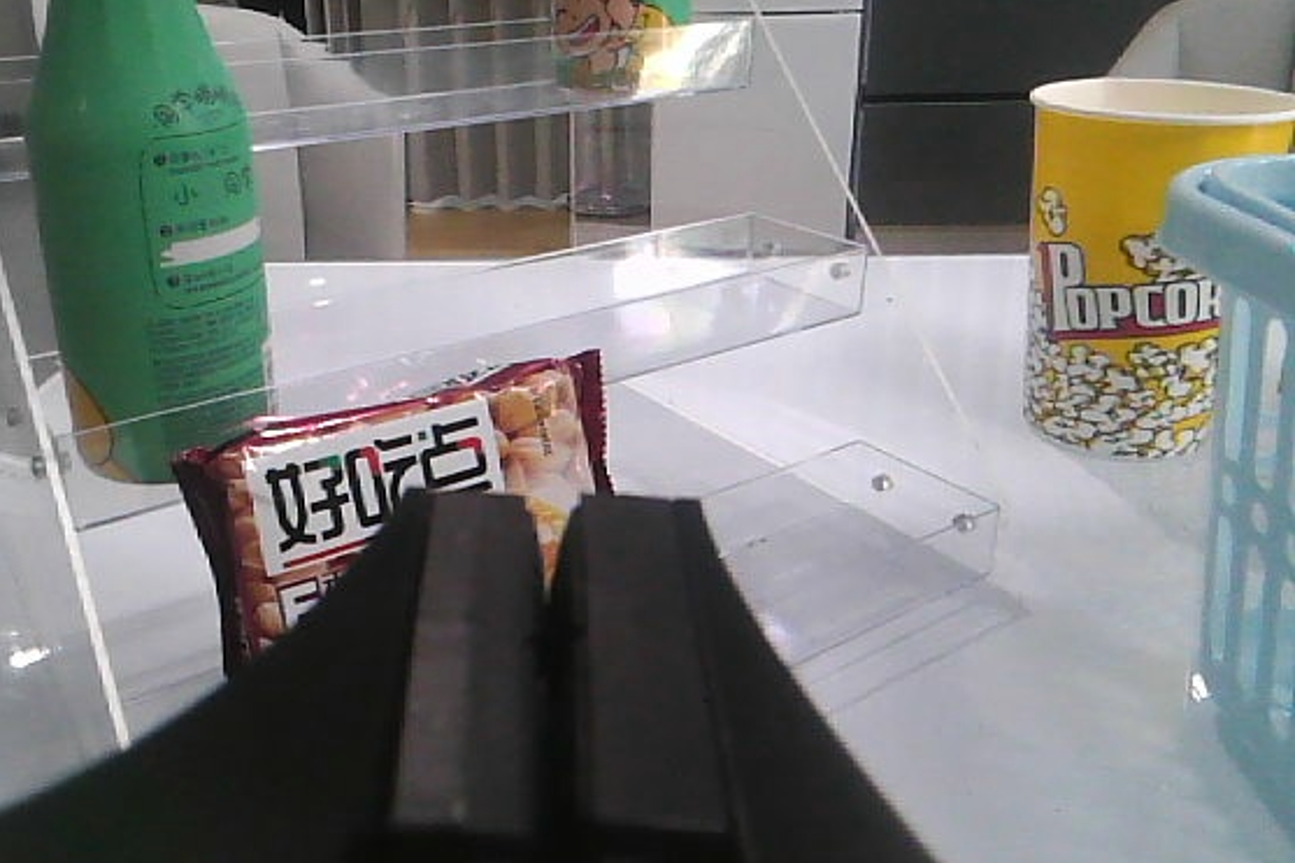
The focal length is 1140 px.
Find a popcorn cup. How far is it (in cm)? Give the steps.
Position in the image: (1121, 326)
Edges: (1154, 458), (1164, 81)
Span in pixels = √((1164 − 1154)² + (458 − 81)²) = 377 px
Actual span ≈ 19.6 cm
Depth = focal length × actual span / span in pixels = 1140 × 19.6 / 377 = 59.3 cm
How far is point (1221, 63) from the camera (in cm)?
159.8
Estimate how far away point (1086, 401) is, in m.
0.583
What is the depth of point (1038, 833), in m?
0.353
